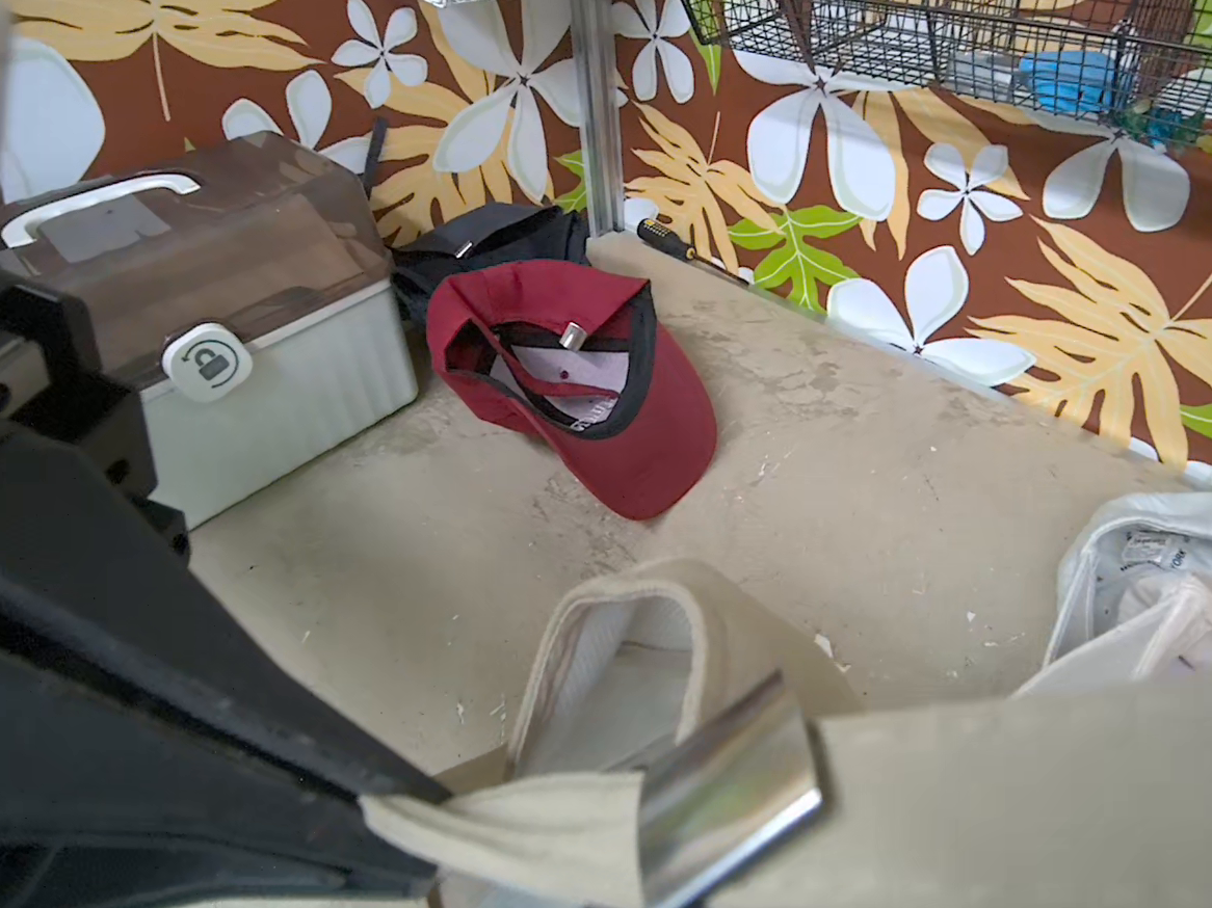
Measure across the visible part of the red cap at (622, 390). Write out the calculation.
True size ≈ 25.4 cm
Endpoints: (457, 275), (712, 453)
Apparent size = √((712 - 457)² + (453 - 275)²) = 311 px
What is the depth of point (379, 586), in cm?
52.6
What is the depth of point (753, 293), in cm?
85.4
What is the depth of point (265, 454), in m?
0.586
